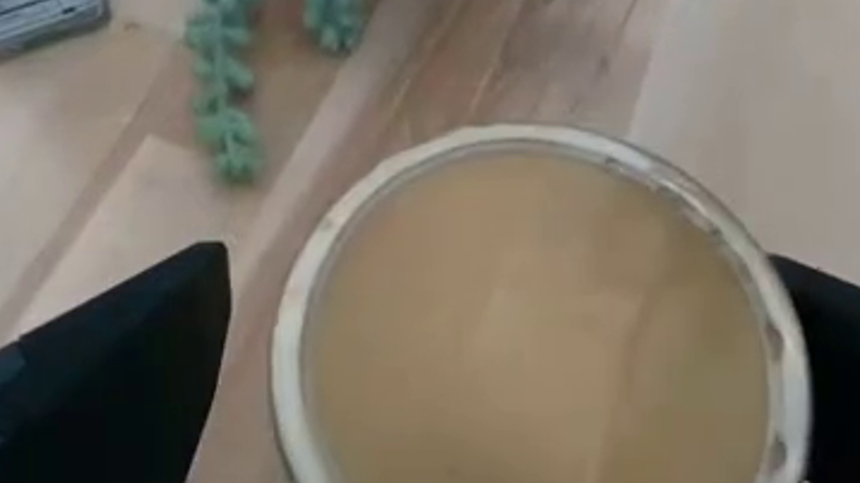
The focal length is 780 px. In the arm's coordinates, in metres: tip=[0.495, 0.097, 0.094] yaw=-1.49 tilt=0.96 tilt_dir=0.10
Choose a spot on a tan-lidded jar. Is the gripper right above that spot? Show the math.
Tan-lidded jar: at (534, 349)
Where the gripper would land: (492, 283)
Offset right in the picture ≈ 0.003 m
Offset up in the picture ≈ -0.013 m
Picture right, in the arm's axes = (cos(yaw), sin(yaw)) = (cos(-1.49), sin(-1.49)) = (0.081, -0.997)
Picture up, in the arm's axes = (-sin(yaw), cos(yaw)) = (0.997, 0.081)
Move = offset right * picture right + offset up * picture up = 0.003 * (0.081, -0.997) + (-0.013) * (0.997, 0.081) = (-0.013, -0.004) m
New position = tip + move = (0.495, 0.097) + (-0.013, -0.004) = (0.482, 0.093) m
Distance to move = sqrt((-0.013)^2 + (-0.004)^2) = 0.014 m
Lined up (within 0.02 m)? 0.014 < 0.02, so yes
